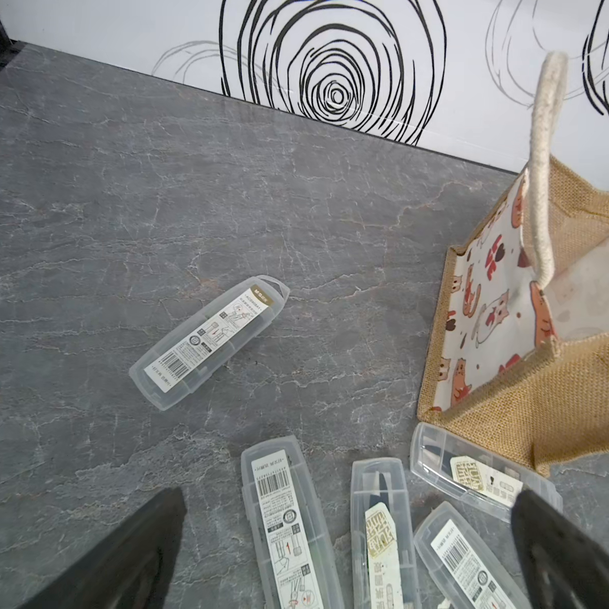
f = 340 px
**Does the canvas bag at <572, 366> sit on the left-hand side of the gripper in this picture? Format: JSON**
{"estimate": false}

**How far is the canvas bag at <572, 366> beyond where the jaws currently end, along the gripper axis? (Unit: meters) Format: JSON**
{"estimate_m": 0.141}

